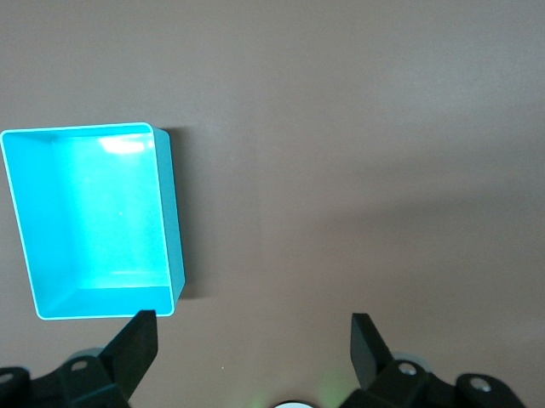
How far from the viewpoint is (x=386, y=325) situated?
662 millimetres

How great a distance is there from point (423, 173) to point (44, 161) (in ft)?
2.254

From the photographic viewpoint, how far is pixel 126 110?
0.589 m

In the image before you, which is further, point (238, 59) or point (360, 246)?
point (360, 246)

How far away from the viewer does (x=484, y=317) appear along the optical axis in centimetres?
65.5

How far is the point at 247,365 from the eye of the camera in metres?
0.684

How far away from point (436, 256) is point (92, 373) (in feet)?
2.119

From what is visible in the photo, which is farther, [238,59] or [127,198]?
[127,198]

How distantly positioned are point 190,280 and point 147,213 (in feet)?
0.502

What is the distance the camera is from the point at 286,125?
58.9 centimetres

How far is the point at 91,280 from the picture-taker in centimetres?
65.5

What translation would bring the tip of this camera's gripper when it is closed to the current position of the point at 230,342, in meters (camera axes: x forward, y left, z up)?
(0.510, 0.082, -0.216)

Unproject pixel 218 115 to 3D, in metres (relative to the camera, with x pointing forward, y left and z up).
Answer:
(0.588, 0.101, 0.165)

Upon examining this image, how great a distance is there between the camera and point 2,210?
0.628 meters

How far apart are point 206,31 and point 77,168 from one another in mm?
346

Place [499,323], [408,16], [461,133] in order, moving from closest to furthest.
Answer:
[408,16] < [461,133] < [499,323]

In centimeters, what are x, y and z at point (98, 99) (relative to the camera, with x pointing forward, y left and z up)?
(58.6, 31.7, 19.5)

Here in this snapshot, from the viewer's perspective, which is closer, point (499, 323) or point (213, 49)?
point (213, 49)

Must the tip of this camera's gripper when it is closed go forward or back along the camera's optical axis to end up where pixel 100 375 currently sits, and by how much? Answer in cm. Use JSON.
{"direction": "back", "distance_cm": 6.2}

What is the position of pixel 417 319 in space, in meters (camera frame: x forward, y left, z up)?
(0.658, -0.286, -0.224)

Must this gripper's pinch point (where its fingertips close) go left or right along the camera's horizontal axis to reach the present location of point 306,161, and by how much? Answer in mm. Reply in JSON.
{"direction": "right", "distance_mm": 67}

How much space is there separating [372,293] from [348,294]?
4.7 centimetres

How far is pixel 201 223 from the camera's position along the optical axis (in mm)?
627

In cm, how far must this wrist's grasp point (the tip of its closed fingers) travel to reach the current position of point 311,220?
46.6

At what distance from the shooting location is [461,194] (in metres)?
0.608

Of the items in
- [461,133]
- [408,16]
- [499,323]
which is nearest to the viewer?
[408,16]

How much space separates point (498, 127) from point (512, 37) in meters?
0.147
